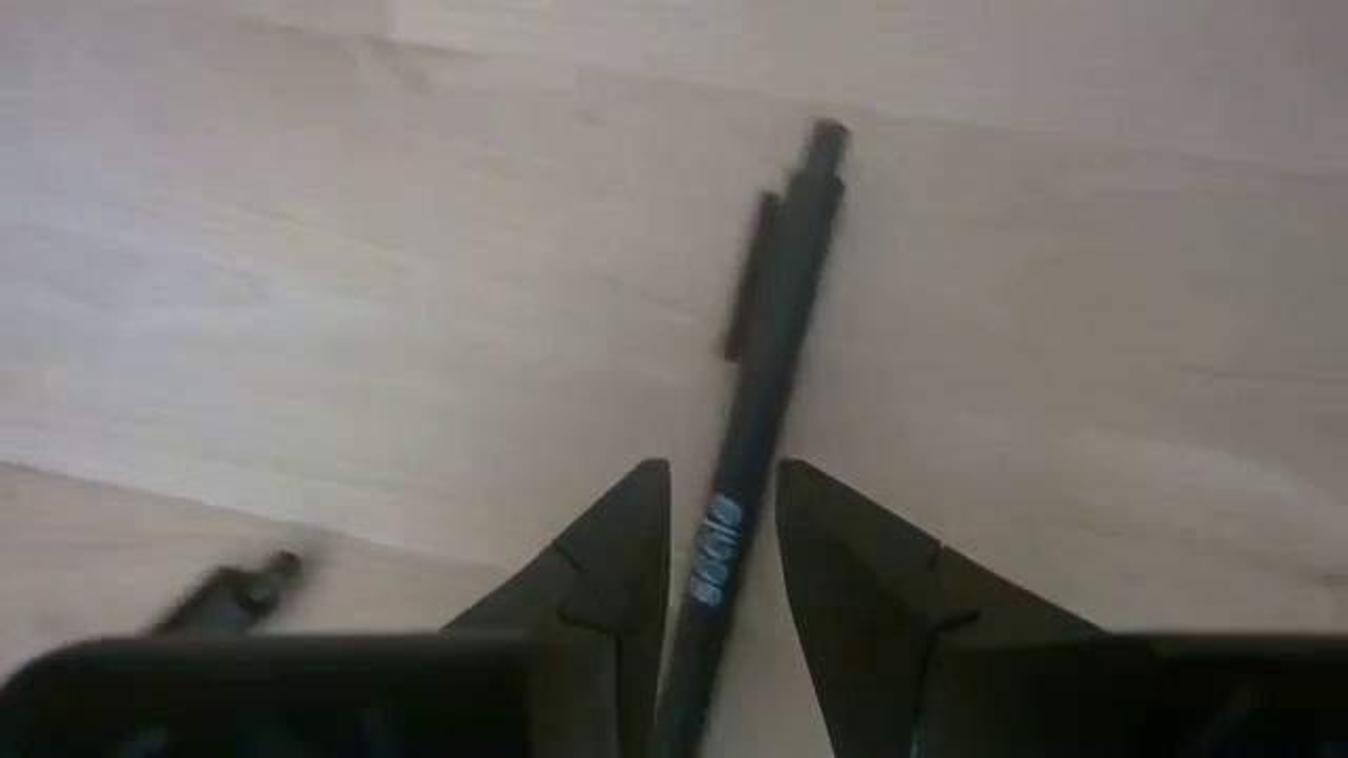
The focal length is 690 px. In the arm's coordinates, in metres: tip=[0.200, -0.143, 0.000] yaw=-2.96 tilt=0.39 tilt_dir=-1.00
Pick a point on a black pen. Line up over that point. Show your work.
Black pen: at (761, 361)
Spot straight below the gripper: (742, 479)
Error right in the image: about 0.003 m
Error up in the image: about 0.021 m
Image right, in the arm's axes = (cos(yaw), sin(yaw)) = (cos(-2.96), sin(-2.96)) = (-0.984, -0.181)
Image up, in the arm's axes = (-sin(yaw), cos(yaw)) = (0.181, -0.984)
Move = error right * image right + error up * image up = 0.003 * (-0.984, -0.181) + 0.021 * (0.181, -0.984) = (0.001, -0.021) m
New position = tip + move = (0.200, -0.143) + (0.001, -0.021) = (0.201, -0.164) m
Length of the move = sqrt(0.001^2 + (-0.021)^2) = 0.021 m
Lined up to begin with (within 0.02 m)? 0.021 >= 0.02, so no
